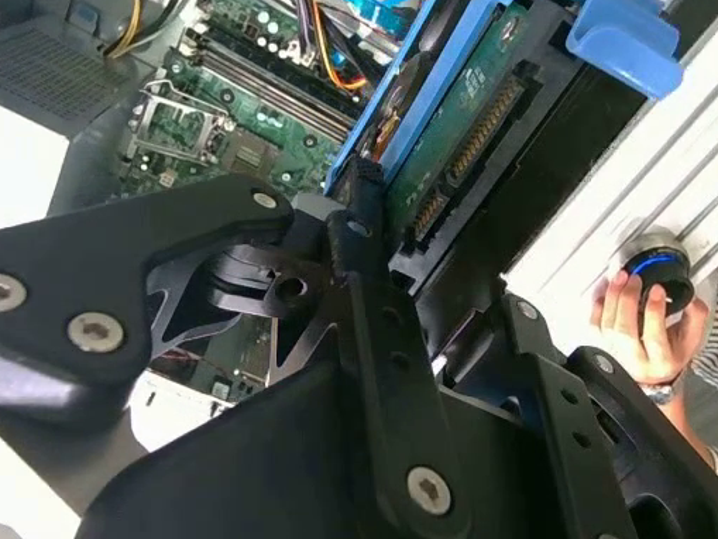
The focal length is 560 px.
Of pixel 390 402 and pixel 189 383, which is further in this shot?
pixel 189 383

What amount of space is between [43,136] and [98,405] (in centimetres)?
31.2

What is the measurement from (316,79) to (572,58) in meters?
0.342

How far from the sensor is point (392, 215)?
139 mm

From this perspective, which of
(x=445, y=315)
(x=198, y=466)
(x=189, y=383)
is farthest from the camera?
(x=189, y=383)

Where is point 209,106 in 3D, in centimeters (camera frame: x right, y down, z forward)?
(-11.9, -13.0, 44.2)

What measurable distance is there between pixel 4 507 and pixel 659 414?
109 millimetres

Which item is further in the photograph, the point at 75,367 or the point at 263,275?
the point at 263,275

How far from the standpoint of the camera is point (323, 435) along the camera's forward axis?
0.074 m

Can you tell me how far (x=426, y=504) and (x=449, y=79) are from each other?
103 millimetres

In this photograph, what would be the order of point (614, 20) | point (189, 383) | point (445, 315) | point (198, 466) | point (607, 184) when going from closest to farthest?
point (198, 466) → point (614, 20) → point (445, 315) → point (189, 383) → point (607, 184)

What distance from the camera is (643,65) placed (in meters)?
0.100

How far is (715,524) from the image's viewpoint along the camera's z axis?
84 millimetres

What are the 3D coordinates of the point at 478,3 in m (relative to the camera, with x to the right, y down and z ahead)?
(0.028, -0.063, 0.128)

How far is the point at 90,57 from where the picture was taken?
16.07 inches

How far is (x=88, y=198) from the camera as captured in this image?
0.436 meters

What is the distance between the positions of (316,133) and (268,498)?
1.384ft

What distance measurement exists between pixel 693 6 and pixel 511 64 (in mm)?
212

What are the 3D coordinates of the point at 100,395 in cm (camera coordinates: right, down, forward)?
(-2.9, 1.4, 6.4)

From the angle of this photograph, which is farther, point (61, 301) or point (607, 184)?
point (607, 184)

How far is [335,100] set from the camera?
0.430 m

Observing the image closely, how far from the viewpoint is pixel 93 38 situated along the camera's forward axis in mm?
431

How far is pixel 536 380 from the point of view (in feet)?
0.313
